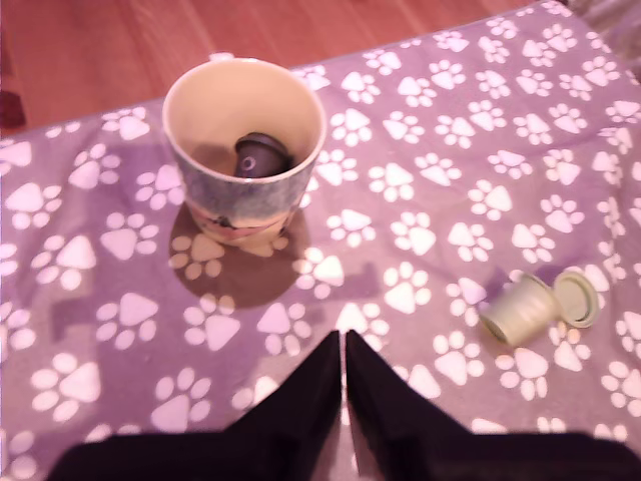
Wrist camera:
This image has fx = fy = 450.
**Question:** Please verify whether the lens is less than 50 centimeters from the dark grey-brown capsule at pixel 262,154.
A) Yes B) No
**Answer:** A

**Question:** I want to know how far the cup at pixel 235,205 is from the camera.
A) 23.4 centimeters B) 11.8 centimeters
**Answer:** A

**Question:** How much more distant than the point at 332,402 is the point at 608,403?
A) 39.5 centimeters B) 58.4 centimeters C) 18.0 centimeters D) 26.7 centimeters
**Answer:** C

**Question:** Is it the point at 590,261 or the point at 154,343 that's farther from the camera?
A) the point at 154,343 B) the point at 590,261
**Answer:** B

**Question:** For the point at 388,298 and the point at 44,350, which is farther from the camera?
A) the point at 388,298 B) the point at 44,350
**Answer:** A

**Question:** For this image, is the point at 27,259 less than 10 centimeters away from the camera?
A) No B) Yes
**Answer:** A

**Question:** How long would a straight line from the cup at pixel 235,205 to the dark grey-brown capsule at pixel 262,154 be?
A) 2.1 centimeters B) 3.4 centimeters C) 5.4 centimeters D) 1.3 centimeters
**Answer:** C

